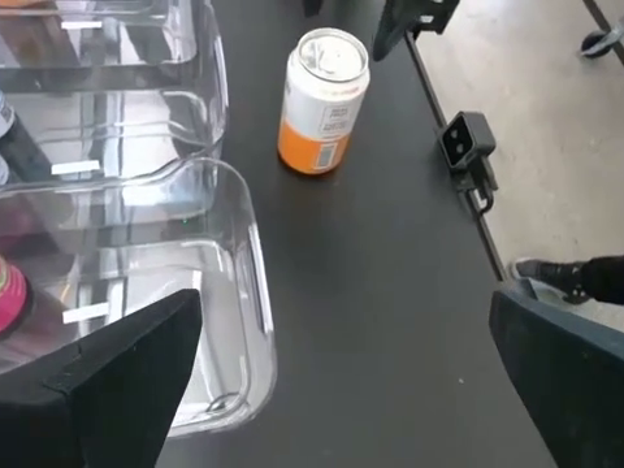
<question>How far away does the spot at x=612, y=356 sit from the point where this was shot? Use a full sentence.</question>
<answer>The spot at x=612, y=356 appears at a camera distance of 70 mm.</answer>
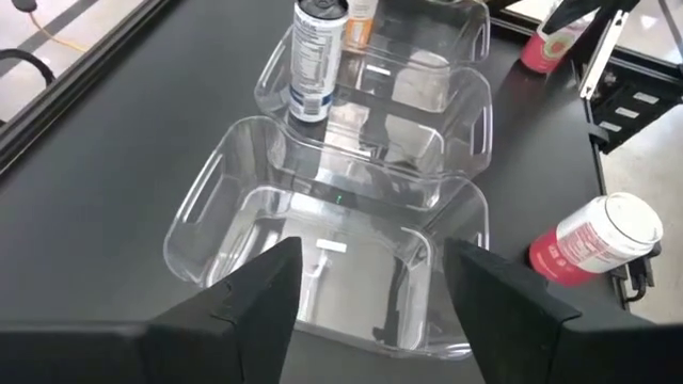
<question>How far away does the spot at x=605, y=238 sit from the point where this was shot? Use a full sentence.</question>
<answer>The spot at x=605, y=238 appears at a camera distance of 320 mm.</answer>
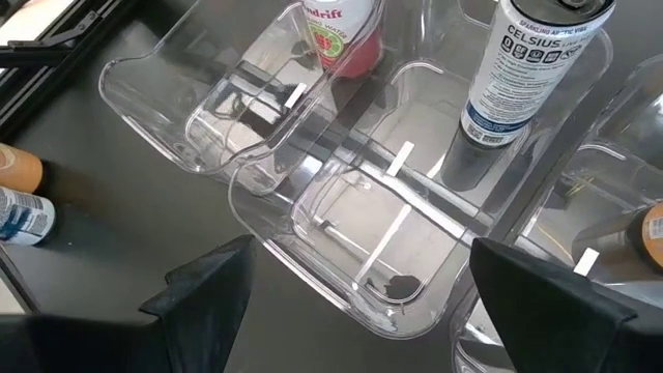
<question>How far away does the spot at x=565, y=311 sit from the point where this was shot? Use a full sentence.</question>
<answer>The spot at x=565, y=311 appears at a camera distance of 68 mm.</answer>
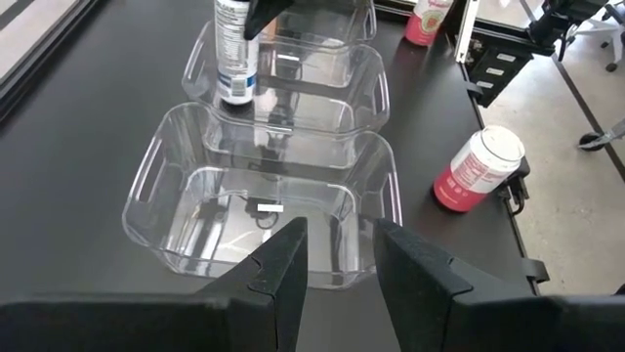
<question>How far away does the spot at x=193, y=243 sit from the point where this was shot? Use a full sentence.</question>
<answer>The spot at x=193, y=243 appears at a camera distance of 362 mm.</answer>
